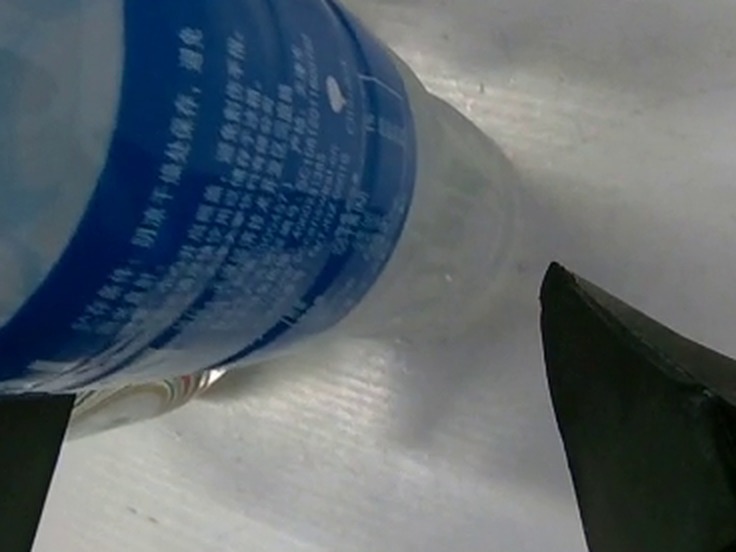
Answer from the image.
**Question:** Estimate how far point (45, 17) lies from point (39, 475) in the physical scene. I need it in metres.
**Answer:** 0.090 meters

**Question:** how far away is point (25, 257) from point (527, 51)
I need it in metres.
**Answer:** 0.174 meters

**Question:** The blue bottle located at (85, 159) nearer to the lens than point (193, 409)? Reply YES or NO.
**Answer:** YES

